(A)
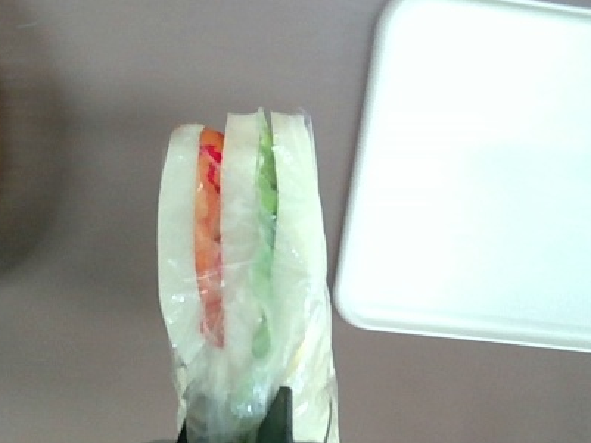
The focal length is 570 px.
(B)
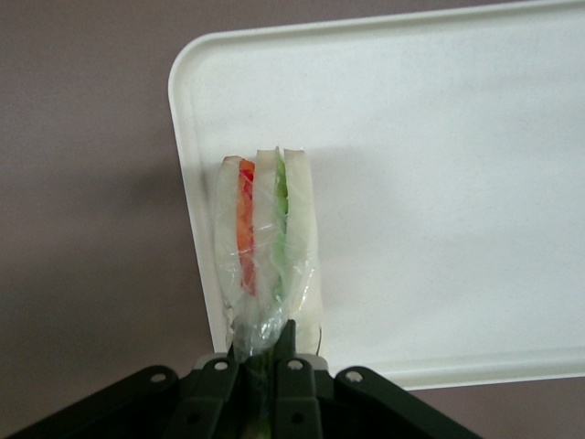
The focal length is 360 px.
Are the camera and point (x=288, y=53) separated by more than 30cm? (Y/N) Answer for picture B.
N

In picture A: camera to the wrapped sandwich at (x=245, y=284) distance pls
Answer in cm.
14.6cm

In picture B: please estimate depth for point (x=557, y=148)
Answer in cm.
24.0cm

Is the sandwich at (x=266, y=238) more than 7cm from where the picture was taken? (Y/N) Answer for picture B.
Y

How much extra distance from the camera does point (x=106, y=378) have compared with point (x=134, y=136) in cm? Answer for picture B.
5.3cm

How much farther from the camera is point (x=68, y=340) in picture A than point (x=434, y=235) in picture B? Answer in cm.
22.2cm

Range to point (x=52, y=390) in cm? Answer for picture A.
49.5cm

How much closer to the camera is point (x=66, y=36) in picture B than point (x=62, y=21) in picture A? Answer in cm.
17.8cm

